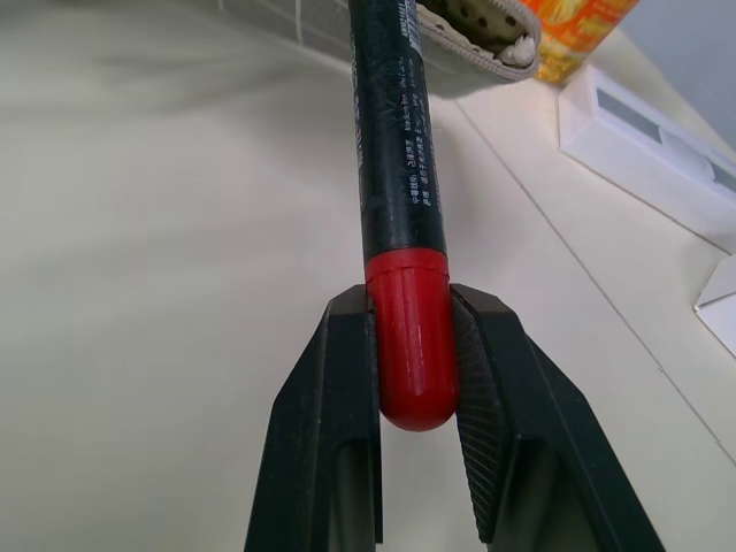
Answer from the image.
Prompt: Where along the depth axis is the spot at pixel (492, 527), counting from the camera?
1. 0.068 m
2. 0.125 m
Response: 1

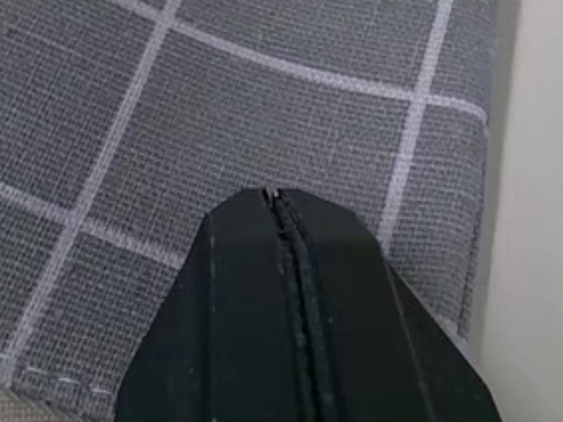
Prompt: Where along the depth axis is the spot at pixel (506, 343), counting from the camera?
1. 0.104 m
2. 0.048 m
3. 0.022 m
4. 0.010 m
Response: 1

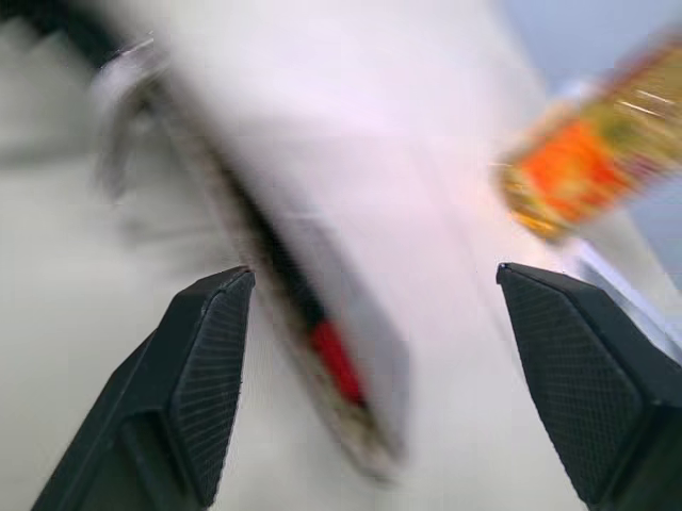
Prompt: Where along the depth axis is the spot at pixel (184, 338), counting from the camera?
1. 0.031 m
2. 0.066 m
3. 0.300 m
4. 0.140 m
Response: 2

